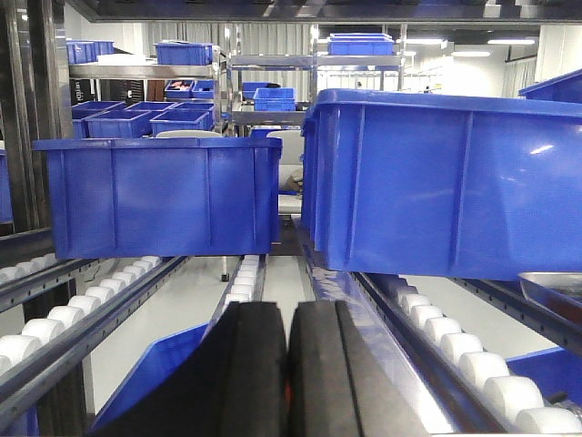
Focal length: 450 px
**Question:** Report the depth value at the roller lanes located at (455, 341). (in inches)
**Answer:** 12.9 in.

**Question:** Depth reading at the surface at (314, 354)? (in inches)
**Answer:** 3.4 in.

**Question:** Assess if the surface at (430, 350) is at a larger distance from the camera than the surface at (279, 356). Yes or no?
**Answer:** Yes.

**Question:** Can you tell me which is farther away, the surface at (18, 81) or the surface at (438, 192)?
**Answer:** The surface at (18, 81).

